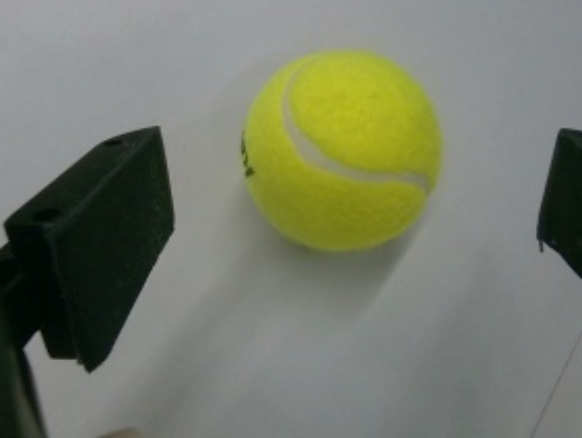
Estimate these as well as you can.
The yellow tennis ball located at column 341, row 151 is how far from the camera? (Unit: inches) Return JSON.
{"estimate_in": 4.8}
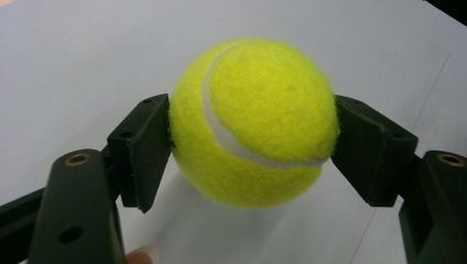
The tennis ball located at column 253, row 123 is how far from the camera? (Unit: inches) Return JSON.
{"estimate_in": 3.2}
